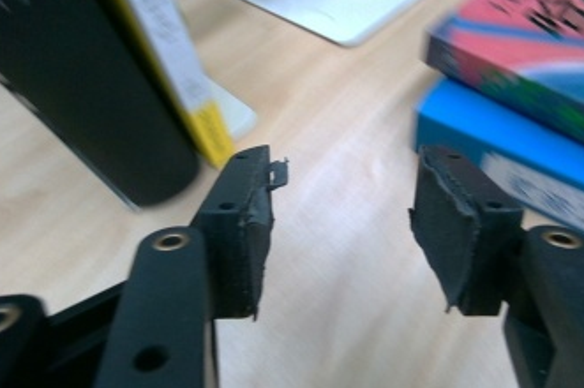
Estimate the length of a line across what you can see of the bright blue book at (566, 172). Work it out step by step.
Real size ≈ 2.9 cm
Edge pixels: (546, 213), (580, 145)
Size in pixels = sqrt((580 - 546)^2 + (213 - 145)^2) = 76 px
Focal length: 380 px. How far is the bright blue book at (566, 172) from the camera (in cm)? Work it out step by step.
Depth = focal length * real size / size in pixels = 380 * 2.9 / 76 = 14.5 cm
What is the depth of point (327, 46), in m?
0.25
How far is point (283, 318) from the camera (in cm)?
15.0
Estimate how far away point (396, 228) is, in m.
0.17
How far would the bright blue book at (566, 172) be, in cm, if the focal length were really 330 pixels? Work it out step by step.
Depth = focal length * real size / size in pixels = 330 * 2.9 / 76 = 12.6 cm
